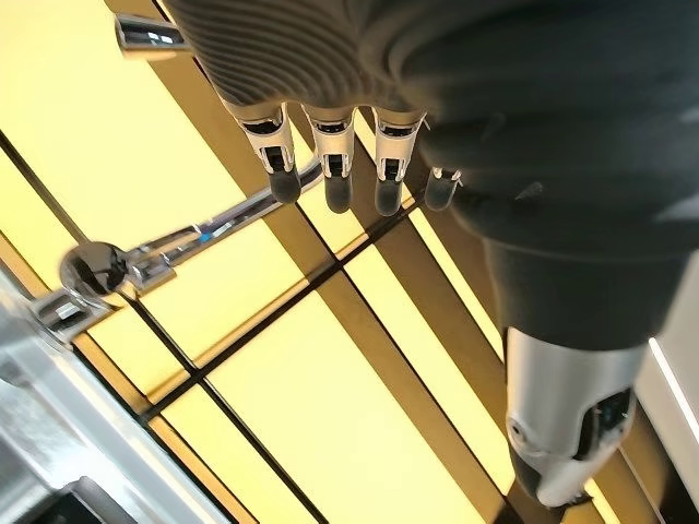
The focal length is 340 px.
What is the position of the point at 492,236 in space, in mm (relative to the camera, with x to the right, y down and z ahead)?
(25, -8, 64)

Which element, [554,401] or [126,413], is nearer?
[554,401]

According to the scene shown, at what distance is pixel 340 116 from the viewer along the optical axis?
12.7 centimetres

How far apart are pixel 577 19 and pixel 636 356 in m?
0.060

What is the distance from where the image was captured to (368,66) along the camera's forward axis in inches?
2.42

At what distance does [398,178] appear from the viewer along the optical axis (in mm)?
176

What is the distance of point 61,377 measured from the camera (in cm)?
36.2

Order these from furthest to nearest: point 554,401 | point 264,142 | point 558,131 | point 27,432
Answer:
point 27,432
point 264,142
point 554,401
point 558,131

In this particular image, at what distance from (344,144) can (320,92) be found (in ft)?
0.275

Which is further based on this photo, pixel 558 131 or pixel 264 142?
pixel 264 142

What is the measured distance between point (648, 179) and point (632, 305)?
2.3cm

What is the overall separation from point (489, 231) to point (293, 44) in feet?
0.164

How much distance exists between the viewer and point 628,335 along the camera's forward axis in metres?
0.063

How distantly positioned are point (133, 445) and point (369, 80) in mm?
474

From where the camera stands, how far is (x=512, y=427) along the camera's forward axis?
88 mm

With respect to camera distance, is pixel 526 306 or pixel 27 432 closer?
pixel 526 306

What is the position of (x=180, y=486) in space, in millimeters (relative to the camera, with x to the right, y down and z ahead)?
(-217, 252, 422)

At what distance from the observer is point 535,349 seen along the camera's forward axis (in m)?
0.072

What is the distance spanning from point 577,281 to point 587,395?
28mm

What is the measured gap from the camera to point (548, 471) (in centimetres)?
8.6

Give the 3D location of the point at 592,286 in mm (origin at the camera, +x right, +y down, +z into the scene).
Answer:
(41, 1, 60)

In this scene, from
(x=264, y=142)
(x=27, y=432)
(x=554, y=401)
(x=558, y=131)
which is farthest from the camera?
(x=27, y=432)

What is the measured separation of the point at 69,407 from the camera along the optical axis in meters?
0.361
